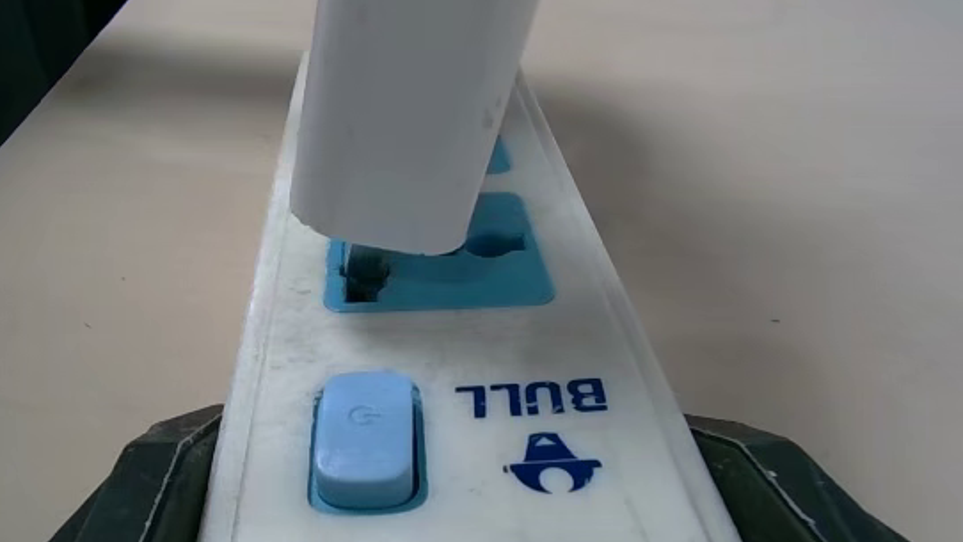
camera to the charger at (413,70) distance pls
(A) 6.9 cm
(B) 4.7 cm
A
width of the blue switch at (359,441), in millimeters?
12 mm
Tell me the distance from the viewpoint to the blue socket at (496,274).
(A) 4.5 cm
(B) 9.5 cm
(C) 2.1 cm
B
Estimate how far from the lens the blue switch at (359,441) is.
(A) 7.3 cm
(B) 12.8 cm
A
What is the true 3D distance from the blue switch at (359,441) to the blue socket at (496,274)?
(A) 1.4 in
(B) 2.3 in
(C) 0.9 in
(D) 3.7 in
A
